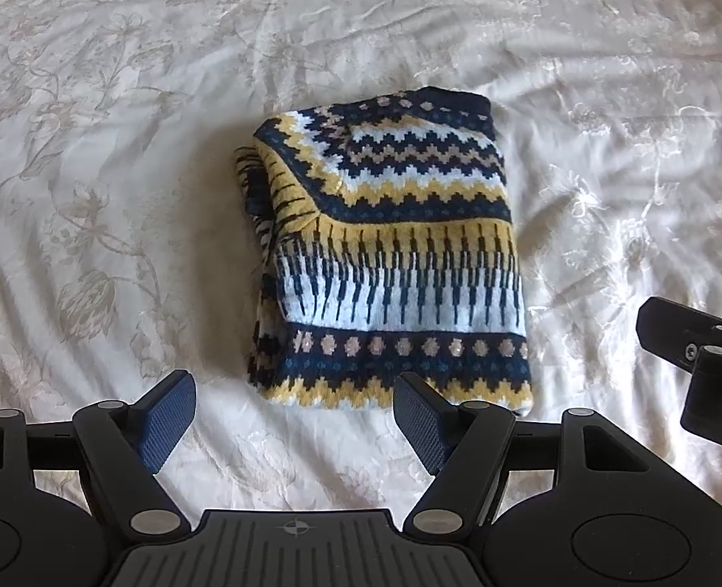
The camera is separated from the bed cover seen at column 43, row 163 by 37.0 centimetres.
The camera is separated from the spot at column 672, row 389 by 34.8 centimetres.
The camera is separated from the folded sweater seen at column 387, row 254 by 33.3 centimetres.
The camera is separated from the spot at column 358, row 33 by 49.0 centimetres.
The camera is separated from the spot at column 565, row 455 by 8.1 centimetres.
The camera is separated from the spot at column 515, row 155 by 41.8 centimetres.
